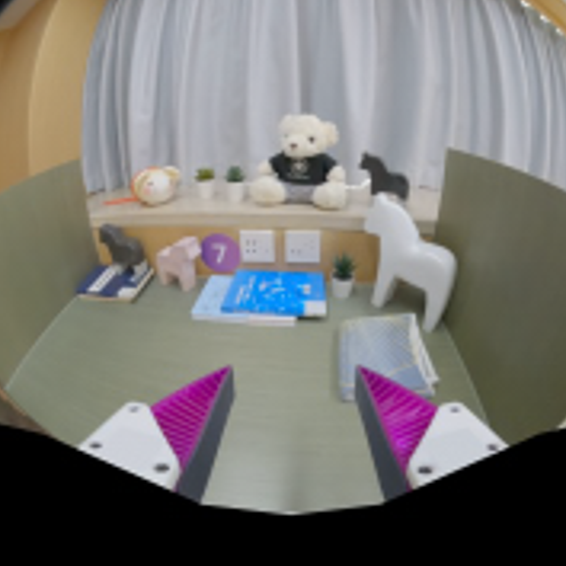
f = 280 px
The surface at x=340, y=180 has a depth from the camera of 666 millimetres.
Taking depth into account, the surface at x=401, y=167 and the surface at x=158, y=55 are 1129 millimetres apart.
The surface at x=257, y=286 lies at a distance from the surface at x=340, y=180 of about 342 millimetres.
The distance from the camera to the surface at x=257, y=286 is 710 millimetres.
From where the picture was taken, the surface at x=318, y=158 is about 674 millimetres away.
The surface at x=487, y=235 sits 406 millimetres from the camera.
